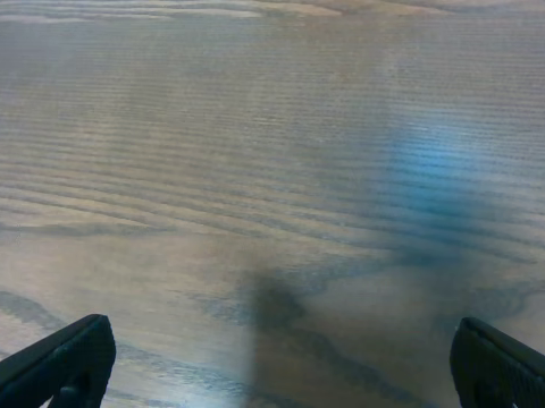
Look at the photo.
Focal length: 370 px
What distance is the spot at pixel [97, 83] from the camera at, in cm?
The depth is 28.5 centimeters.
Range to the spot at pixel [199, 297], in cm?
About 19.6 centimeters from the camera.
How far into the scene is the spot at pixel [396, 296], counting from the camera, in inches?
The spot at pixel [396, 296] sits about 7.0 inches away.
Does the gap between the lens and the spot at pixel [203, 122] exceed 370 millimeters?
Nope.
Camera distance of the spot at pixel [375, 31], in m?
Somewhere near 0.259 meters.
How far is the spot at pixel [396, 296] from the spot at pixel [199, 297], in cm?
Somewhere around 10.1 centimeters.
